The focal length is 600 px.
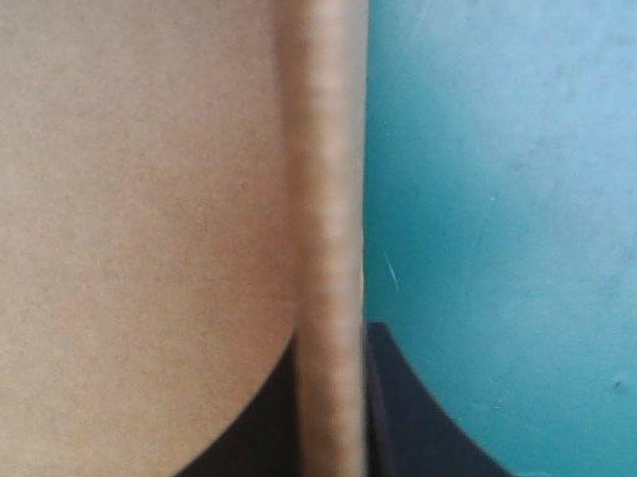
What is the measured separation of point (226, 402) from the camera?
0.630ft

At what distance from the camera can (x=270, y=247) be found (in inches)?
6.90

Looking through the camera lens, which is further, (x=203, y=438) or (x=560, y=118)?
(x=203, y=438)

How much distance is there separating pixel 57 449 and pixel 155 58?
0.131 meters

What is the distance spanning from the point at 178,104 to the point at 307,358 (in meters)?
0.092

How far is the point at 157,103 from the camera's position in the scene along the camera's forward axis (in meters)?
0.167

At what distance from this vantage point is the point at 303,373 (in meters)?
0.098

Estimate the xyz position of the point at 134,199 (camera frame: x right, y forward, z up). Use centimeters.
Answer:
(-5.3, 17.7, 1.1)

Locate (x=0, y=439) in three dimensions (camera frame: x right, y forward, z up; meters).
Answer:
(-0.104, 0.207, -0.066)

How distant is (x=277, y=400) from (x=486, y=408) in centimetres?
11.5

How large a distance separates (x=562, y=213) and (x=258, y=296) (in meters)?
0.089

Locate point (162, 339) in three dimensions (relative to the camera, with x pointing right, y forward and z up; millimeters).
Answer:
(-47, 189, -31)

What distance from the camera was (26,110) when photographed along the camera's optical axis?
0.173 m

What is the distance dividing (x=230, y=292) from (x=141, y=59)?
7.0cm

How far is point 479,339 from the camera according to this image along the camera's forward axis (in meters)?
0.180

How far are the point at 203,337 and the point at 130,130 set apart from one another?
65 mm

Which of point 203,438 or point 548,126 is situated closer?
point 548,126

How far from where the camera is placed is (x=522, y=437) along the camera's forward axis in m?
0.187

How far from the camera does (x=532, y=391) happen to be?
0.182m

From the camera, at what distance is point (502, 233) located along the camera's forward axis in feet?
0.556
